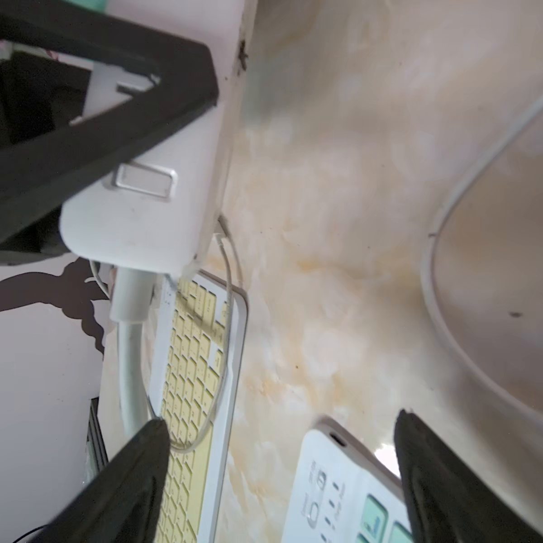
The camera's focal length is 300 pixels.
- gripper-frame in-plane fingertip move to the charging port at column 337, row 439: right by 2.6 centimeters; down by 4.4 centimeters
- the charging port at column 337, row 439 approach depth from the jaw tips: 2.9 centimeters
